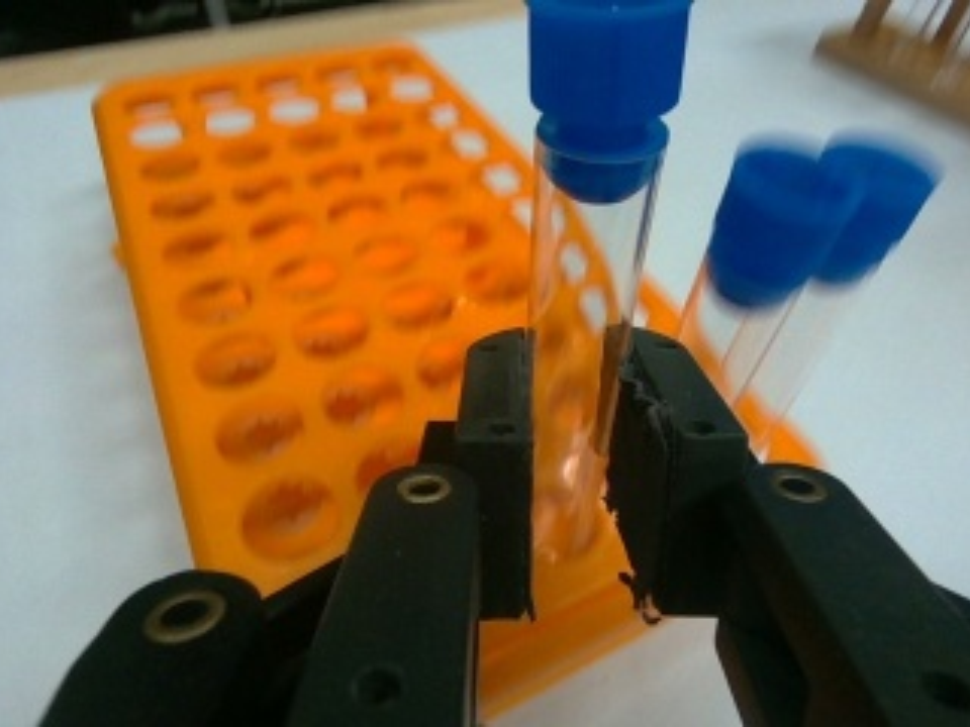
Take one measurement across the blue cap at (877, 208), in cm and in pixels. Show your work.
Physical size ~ 1.9 cm
Endpoints: (875, 264), (881, 140)
Apparent size = sqrt((881 - 875)**2 + (264 - 140)**2) = 124 px
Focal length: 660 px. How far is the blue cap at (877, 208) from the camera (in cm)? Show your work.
Depth = focal length * physical size / apparent size = 660 * 1.9 / 124 = 10.1 cm
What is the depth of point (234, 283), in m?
0.17
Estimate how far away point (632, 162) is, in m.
0.06
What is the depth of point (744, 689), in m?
0.07
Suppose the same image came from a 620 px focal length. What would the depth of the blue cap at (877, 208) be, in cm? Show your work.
Depth = focal length * physical size / apparent size = 620 * 1.9 / 124 = 9.5 cm
